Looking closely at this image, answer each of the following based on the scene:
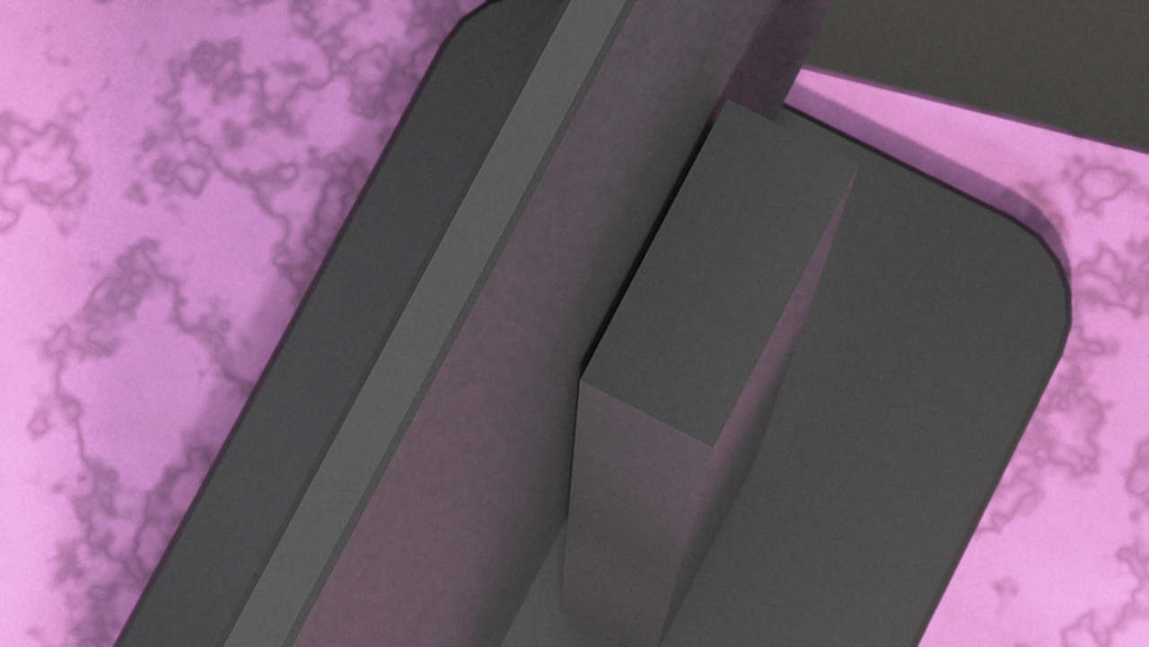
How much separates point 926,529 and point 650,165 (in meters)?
0.33

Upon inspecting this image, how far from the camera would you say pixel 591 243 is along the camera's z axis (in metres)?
0.55

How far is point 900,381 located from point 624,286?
0.27 meters

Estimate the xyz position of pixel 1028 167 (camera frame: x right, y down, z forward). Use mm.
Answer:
(112, -38, 927)

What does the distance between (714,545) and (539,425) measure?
0.29m

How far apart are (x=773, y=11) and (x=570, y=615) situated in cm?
26.1

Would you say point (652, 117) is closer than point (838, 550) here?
Yes

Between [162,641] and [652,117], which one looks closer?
[652,117]

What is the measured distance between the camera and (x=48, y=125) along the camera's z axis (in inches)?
36.43

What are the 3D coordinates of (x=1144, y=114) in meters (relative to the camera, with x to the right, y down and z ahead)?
(0.223, -0.082, 1.469)

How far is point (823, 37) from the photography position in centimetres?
147.7

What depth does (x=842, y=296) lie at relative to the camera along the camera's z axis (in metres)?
0.91

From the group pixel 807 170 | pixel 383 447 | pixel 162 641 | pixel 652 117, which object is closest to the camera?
pixel 383 447

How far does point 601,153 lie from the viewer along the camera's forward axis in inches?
19.83

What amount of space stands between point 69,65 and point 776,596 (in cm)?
21.9

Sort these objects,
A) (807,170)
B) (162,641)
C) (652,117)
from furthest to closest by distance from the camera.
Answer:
1. (162,641)
2. (807,170)
3. (652,117)

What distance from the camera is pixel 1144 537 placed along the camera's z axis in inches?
35.72

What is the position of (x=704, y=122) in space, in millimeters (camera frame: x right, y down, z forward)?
(22, -34, 636)

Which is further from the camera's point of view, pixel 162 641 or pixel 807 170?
pixel 162 641

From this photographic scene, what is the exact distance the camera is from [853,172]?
2.087 feet

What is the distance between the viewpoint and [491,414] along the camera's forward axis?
1.742 feet

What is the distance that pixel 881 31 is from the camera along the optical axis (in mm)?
1452

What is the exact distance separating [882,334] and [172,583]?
7.11 inches
